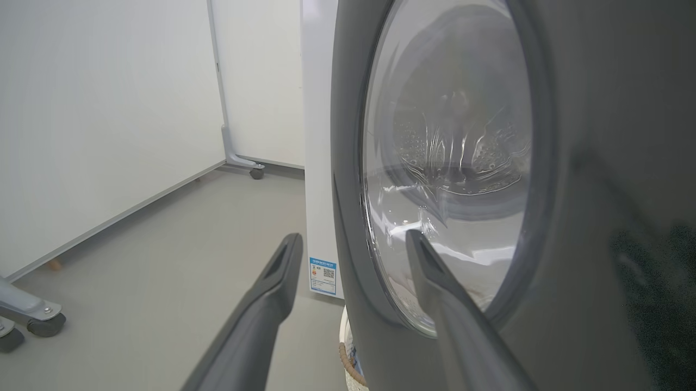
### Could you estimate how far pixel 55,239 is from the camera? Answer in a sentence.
Along the camera's viewing axis, pixel 55,239 is 65.6 cm out.

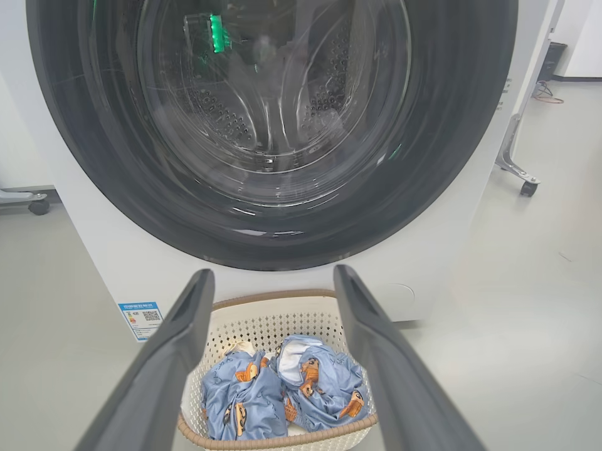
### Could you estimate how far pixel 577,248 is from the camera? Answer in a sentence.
Along the camera's viewing axis, pixel 577,248 is 87.3 cm out.

